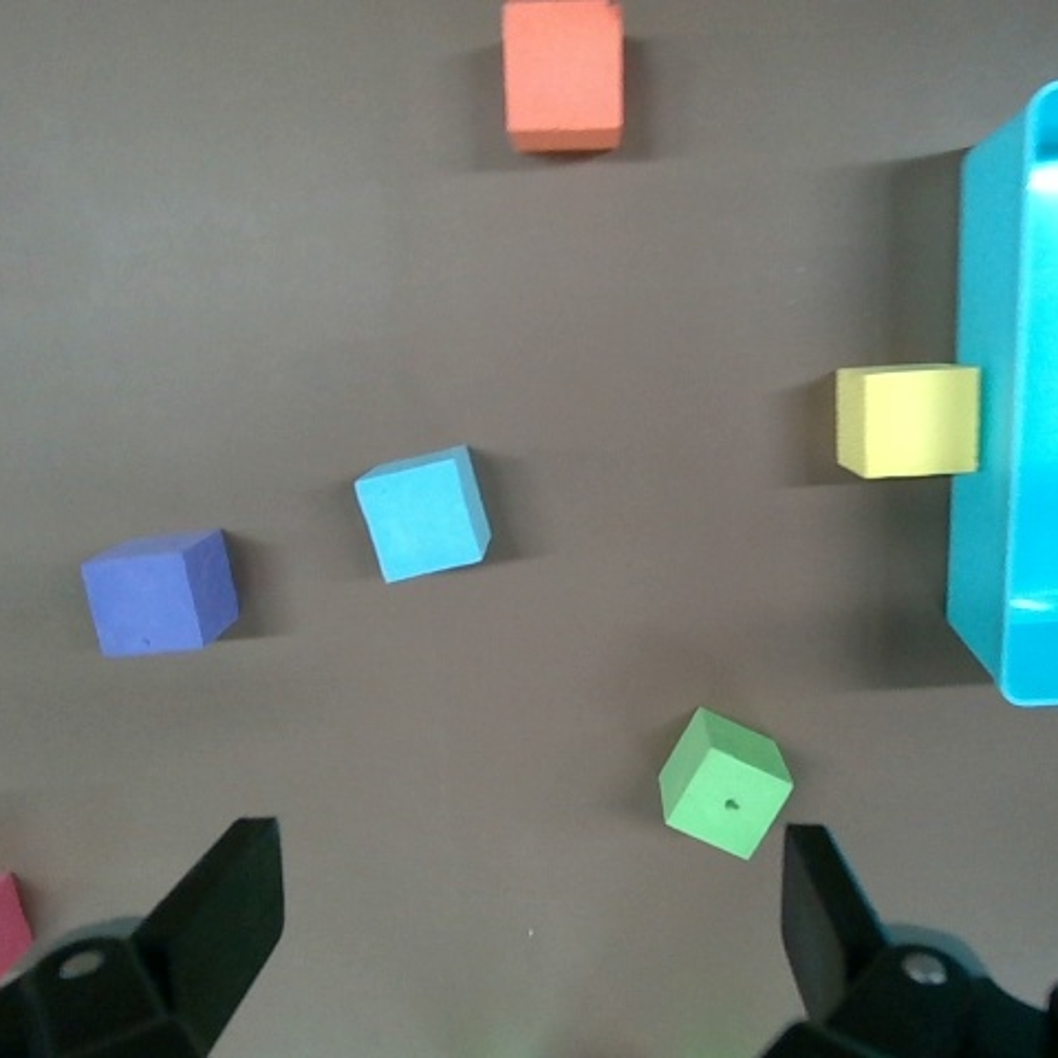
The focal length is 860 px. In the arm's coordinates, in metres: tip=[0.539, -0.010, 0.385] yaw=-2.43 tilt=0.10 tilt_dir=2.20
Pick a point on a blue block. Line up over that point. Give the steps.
Blue block: at (422, 505)
Spot straight below the gripper: (577, 497)
Offset right in the picture ≈ -0.088 m
Offset up in the picture ≈ 0.006 m
Picture right, in the arm's axes = (cos(yaw), sin(yaw)) = (cos(-2.43), sin(-2.43)) = (-0.757, -0.653)
Picture up, in the arm's axes = (-sin(yaw), cos(yaw)) = (0.653, -0.757)
Move = offset right * picture right + offset up * picture up = -0.088 * (-0.757, -0.653) + 0.006 * (0.653, -0.757) = (0.071, 0.053) m
New position = tip + move = (0.539, -0.010) + (0.071, 0.053) = (0.610, 0.043) m
Distance to move = sqrt(0.071^2 + 0.053^2) = 0.089 m
Lined up before moving (within 0.02 m)? 0.089 >= 0.02, so no
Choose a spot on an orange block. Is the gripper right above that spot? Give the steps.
Orange block: at (563, 45)
Spot straight below the gripper: (577, 497)
Offset right in the picture ≈ -0.002 m
Offset up in the picture ≈ 0.244 m
Picture right, in the arm's axes = (cos(yaw), sin(yaw)) = (cos(-2.43), sin(-2.43)) = (-0.757, -0.653)
Picture up, in the arm's axes = (-sin(yaw), cos(yaw)) = (0.653, -0.757)
Move = offset right * picture right + offset up * picture up = -0.002 * (-0.757, -0.653) + 0.244 * (0.653, -0.757) = (0.161, -0.183) m
New position = tip + move = (0.539, -0.010) + (0.161, -0.183) = (0.700, -0.193) m
Distance to move = sqrt(0.161^2 + (-0.183)^2) = 0.244 m
Lined up (within 0.02 m)? 0.244 >= 0.02, so no
